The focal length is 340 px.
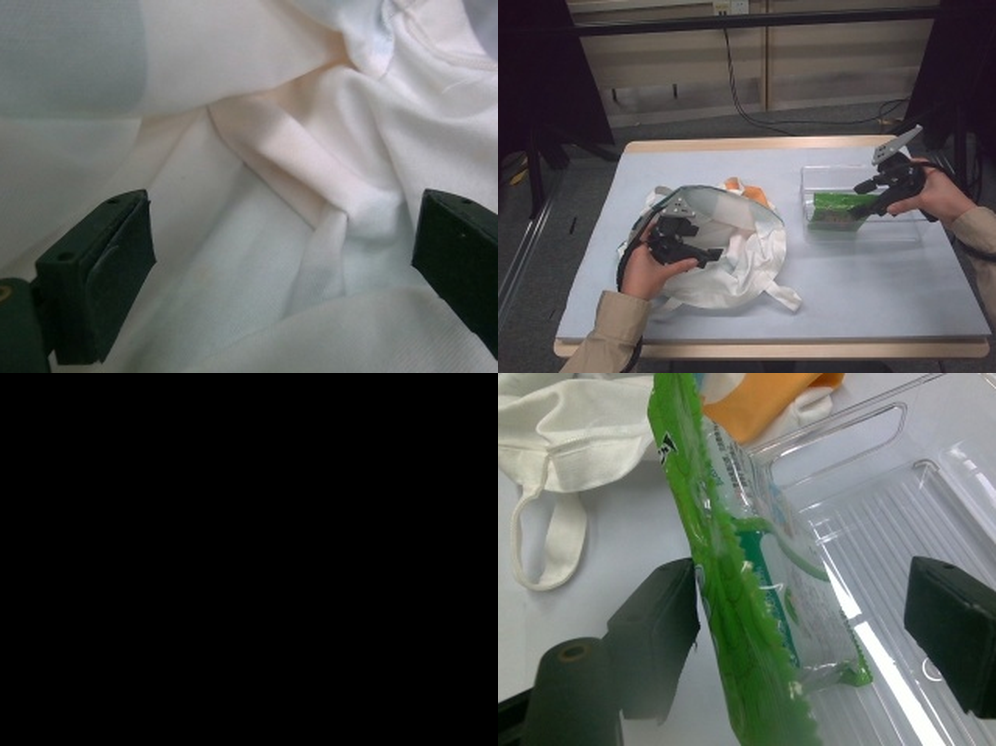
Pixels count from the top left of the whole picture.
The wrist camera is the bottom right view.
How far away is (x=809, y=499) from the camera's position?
0.24 m

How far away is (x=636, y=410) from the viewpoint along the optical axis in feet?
0.79

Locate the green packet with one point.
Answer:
[744, 606]

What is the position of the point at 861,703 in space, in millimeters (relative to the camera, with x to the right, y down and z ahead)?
(64, 81, 184)

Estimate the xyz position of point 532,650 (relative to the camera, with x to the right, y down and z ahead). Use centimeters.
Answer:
(-15.0, 6.4, 24.8)

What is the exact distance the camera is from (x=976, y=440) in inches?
9.15

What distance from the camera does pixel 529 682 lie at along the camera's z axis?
23.9cm

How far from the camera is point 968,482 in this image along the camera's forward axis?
221 mm

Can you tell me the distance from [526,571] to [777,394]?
0.24 m

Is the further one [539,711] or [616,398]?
[616,398]

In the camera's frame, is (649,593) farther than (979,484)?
No

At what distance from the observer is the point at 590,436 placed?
217mm

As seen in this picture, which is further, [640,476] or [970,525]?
[640,476]

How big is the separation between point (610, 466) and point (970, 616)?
0.692 feet

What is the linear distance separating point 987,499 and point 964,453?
4.1cm

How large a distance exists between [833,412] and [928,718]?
0.23 m

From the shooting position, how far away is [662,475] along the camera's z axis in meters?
0.28

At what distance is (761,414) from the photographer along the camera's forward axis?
0.24m
